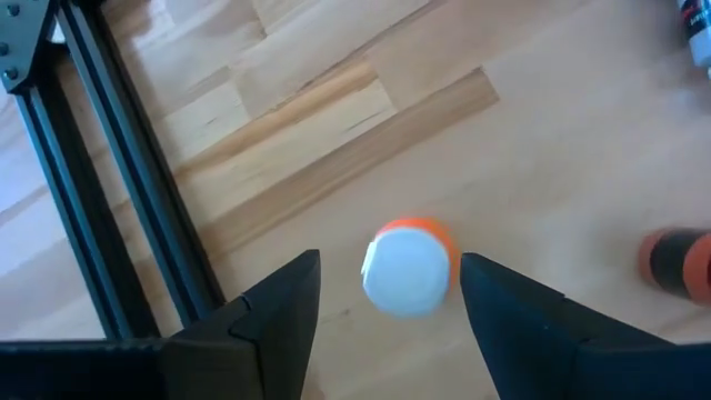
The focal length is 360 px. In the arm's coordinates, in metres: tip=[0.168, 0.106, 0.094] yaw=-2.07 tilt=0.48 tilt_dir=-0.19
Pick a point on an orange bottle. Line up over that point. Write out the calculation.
Orange bottle: at (410, 267)
Spot straight below the gripper: (392, 266)
Gap right in the image ~ 0.006 m
Gap up in the image ~ 0.000 m
Image right, in the arm's axes = (cos(yaw), sin(yaw)) = (cos(-2.07), sin(-2.07)) = (-0.479, -0.878)
Image up, in the arm's axes = (-sin(yaw), cos(yaw)) = (0.878, -0.479)
Move = gap right * image right + gap up * image up = 0.006 * (-0.479, -0.878) + 0.000 * (0.878, -0.479) = (-0.003, -0.005) m
New position = tip + move = (0.168, 0.106) + (-0.003, -0.005) = (0.165, 0.101) m
Distance to move = sqrt((-0.003)**2 + (-0.005)**2) = 0.006 m
Lined up before moving (within 0.02 m)? 0.006 < 0.02, so yes
